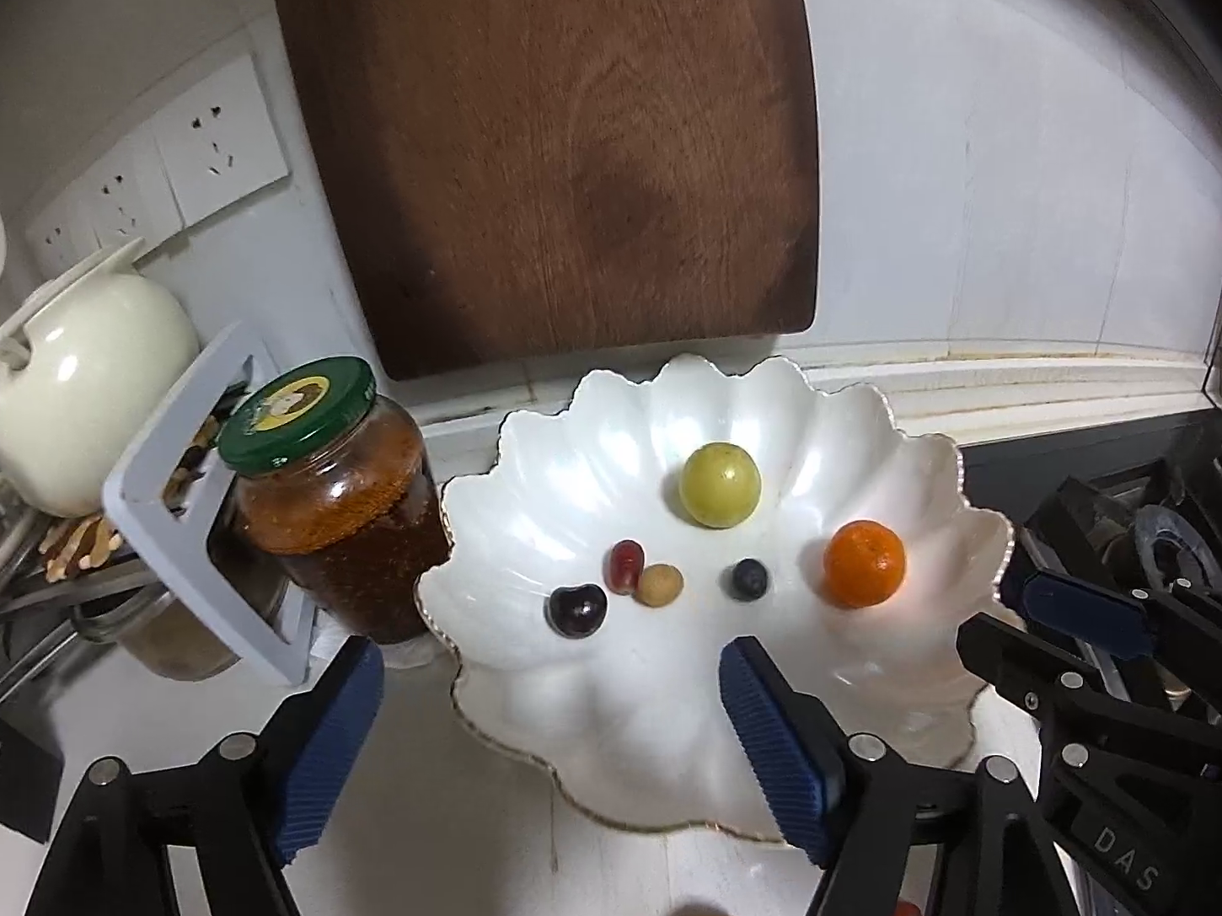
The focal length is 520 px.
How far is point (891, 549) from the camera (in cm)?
21.6
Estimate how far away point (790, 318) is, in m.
0.273
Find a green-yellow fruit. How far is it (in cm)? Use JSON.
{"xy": [718, 482], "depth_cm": 27.2}
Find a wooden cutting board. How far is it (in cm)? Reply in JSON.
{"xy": [564, 140], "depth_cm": 21.1}
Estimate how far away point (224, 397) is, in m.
0.252
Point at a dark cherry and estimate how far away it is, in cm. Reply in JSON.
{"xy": [578, 611], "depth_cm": 24.9}
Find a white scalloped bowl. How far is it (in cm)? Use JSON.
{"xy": [620, 710], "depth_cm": 22.4}
